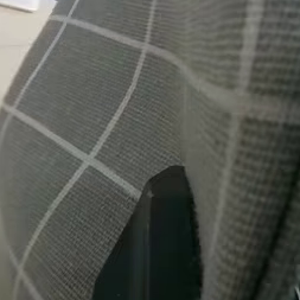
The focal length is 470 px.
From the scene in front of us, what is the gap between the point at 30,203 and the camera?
126 mm

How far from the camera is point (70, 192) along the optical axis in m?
0.115

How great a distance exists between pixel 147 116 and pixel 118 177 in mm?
16

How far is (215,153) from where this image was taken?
63 millimetres

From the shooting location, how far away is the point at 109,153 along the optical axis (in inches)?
4.41

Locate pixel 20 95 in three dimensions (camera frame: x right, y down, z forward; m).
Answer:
(-0.043, -0.018, 0.158)

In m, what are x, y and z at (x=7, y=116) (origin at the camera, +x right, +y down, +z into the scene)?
(-0.048, -0.011, 0.161)

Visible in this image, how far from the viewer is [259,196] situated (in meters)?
0.056

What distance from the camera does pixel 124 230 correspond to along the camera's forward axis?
0.234ft

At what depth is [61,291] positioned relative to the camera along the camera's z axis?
0.101 metres

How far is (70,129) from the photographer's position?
0.127 metres

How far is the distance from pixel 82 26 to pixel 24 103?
0.031 meters
